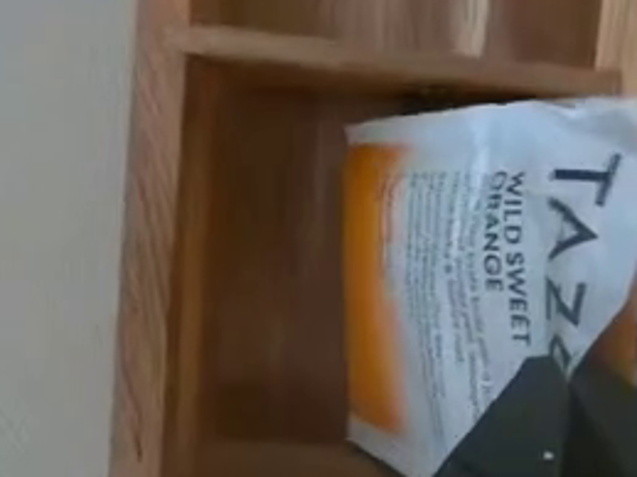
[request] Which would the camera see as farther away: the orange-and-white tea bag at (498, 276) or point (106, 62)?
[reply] point (106, 62)
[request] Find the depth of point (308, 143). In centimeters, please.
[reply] approximately 16.8 centimeters
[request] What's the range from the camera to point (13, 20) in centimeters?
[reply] approximately 17.9 centimeters
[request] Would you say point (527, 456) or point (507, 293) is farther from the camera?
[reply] point (507, 293)
